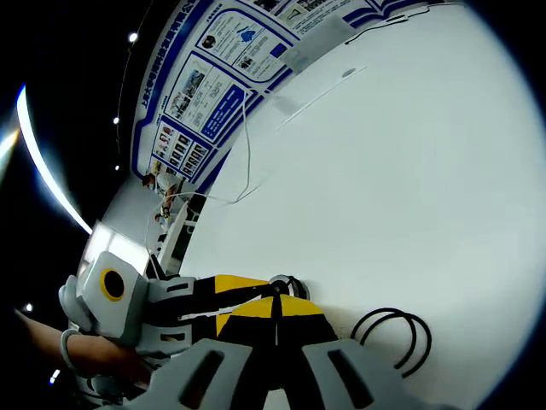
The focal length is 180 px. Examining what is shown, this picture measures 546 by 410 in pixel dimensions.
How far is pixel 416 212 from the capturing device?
3.76 inches

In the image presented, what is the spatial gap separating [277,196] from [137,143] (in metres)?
3.922

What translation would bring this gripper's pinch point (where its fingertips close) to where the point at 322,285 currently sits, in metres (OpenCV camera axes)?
(0.032, -0.003, 0.005)

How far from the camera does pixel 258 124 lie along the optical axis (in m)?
0.694

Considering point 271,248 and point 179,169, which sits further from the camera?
point 179,169

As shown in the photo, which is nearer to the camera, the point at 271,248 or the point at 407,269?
the point at 407,269

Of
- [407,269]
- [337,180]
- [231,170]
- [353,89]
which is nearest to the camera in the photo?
[407,269]

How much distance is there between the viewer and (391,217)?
111 mm

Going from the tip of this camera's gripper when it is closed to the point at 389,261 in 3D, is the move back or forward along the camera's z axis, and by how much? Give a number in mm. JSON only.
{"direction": "back", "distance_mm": 28}

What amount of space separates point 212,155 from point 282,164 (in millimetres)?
2895

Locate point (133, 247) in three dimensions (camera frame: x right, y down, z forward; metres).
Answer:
(-3.307, 0.834, 3.153)

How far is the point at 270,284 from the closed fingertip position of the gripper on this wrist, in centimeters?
1.9

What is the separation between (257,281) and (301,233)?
6.7 centimetres

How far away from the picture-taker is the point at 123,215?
317.3cm

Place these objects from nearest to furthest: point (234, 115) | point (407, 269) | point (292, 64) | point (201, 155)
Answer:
1. point (407, 269)
2. point (292, 64)
3. point (234, 115)
4. point (201, 155)

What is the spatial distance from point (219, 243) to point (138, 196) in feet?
15.014

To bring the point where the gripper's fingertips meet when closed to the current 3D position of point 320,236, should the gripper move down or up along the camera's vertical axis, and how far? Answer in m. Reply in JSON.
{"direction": "up", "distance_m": 0.039}

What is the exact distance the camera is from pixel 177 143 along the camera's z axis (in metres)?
2.644

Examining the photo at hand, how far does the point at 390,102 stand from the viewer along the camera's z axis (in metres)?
0.158

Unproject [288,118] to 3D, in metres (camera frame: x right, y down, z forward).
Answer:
(0.031, -0.234, 0.411)

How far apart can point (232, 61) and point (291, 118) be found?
1919mm

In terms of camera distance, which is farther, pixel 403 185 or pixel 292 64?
pixel 292 64

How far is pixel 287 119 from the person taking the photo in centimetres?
41.3

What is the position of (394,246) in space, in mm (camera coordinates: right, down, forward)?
(78, 23, 100)

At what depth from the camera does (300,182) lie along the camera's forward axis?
230 mm

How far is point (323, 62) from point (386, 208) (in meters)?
0.727

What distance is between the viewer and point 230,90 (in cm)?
184.1
